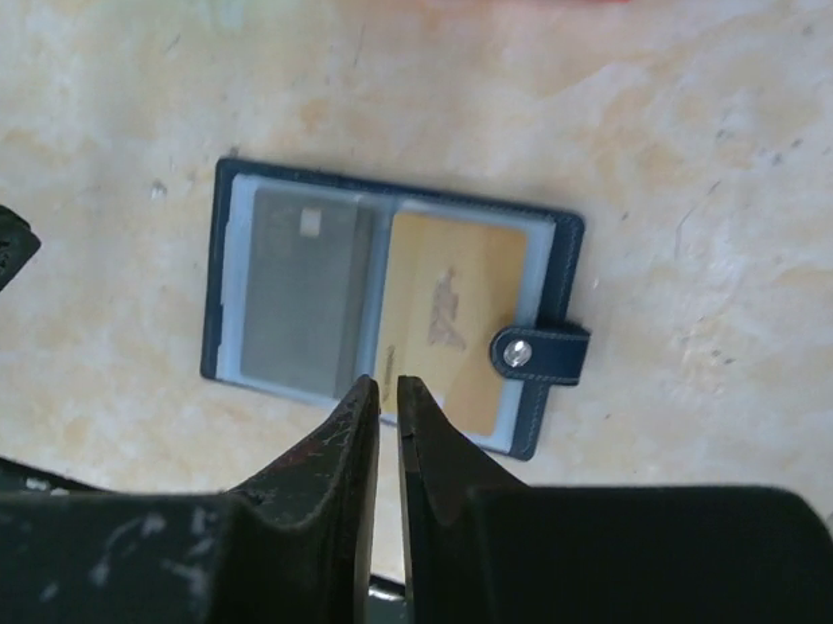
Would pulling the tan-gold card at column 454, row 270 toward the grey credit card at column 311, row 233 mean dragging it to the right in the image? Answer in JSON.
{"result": "no"}
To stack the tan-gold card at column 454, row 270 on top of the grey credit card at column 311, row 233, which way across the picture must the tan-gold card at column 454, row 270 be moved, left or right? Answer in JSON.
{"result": "left"}
